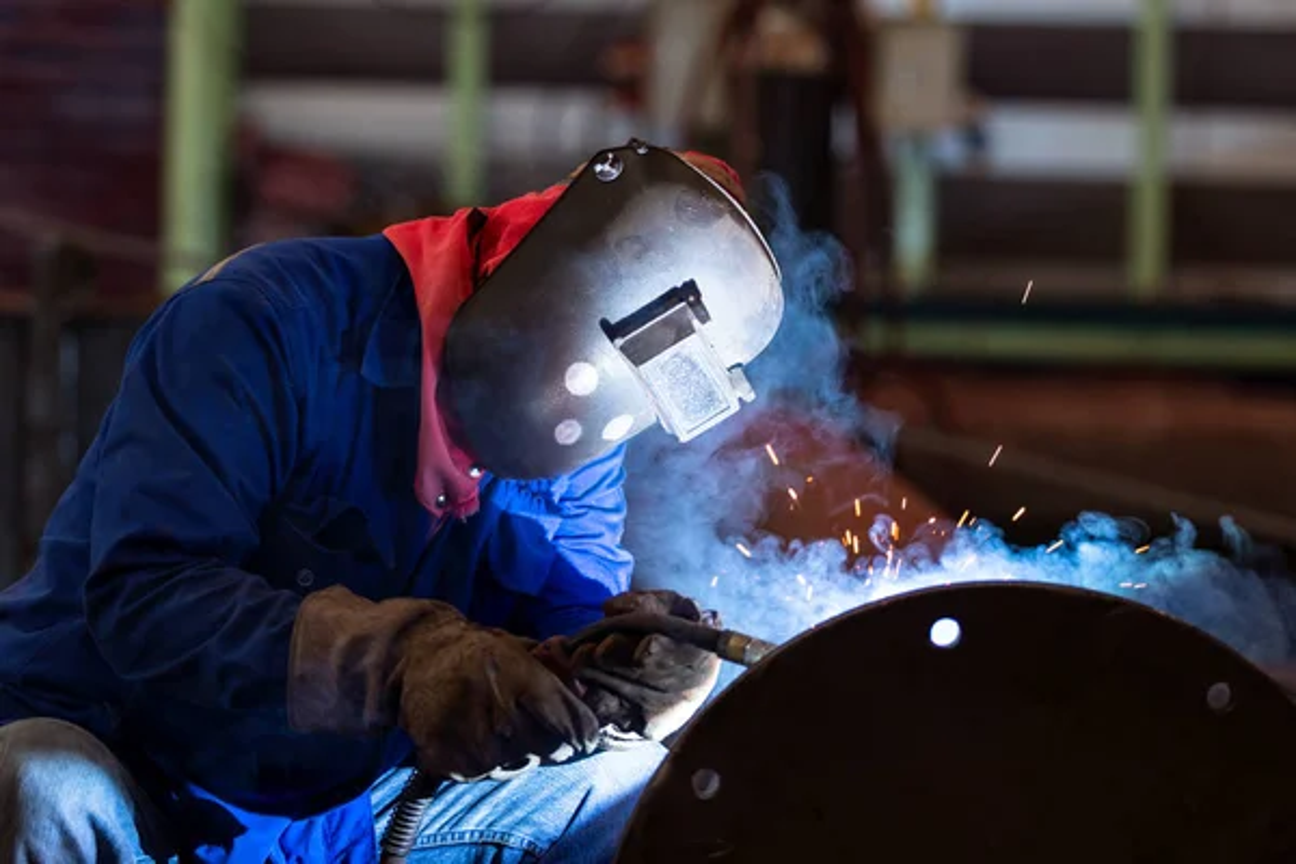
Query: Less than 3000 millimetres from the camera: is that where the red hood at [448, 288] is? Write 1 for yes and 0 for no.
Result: 1
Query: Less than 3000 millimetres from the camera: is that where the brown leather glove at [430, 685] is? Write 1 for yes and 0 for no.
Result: 1
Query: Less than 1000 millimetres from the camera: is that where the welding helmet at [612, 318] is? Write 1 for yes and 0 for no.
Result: 0
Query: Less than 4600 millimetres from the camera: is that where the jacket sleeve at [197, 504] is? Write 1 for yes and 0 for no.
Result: 1
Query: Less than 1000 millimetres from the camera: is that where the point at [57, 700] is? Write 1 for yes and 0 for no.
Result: 0
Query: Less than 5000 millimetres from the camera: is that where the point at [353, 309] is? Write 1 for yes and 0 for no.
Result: 1
